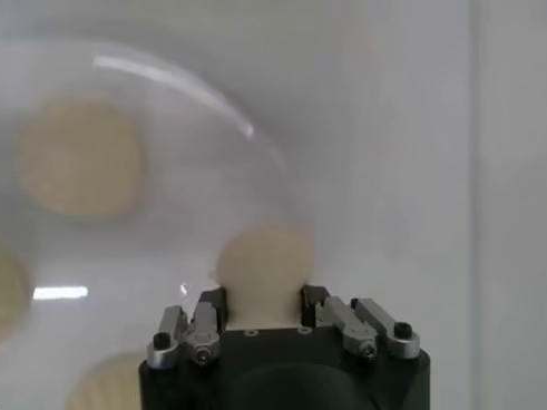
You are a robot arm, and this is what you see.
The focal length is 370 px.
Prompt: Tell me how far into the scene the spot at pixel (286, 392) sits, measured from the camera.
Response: 124 mm

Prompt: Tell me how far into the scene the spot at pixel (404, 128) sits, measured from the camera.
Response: 362 mm

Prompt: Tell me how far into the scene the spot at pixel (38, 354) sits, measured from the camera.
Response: 233 mm

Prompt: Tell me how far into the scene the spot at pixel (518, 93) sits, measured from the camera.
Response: 419 mm

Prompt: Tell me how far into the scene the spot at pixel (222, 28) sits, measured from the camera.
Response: 296 mm

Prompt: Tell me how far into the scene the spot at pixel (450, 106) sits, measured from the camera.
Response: 385 mm

